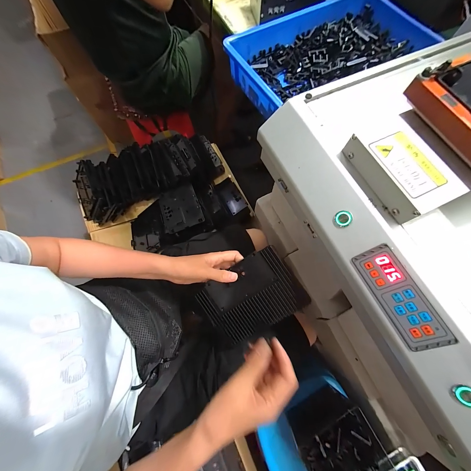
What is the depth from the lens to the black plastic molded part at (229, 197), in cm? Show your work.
Opposite edges: (221, 182), (241, 212)
True span parallel to the image plane ≈ 13.6 cm
Span in the image = √((241 - 221)² + (212 - 182)²) = 36 px
Focal length ≈ 200 px
Depth = focal length × true span / span in the image = 200 × 13.6 / 36 = 75.6 cm
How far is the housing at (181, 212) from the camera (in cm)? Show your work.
Opposite edges: (162, 218), (199, 204)
True span parallel to the image plane ≈ 14.5 cm
Span in the image = √((199 - 162)² + (218 - 204)²) = 40 px
Depth = focal length × true span / span in the image = 200 × 14.5 / 40 = 72.5 cm
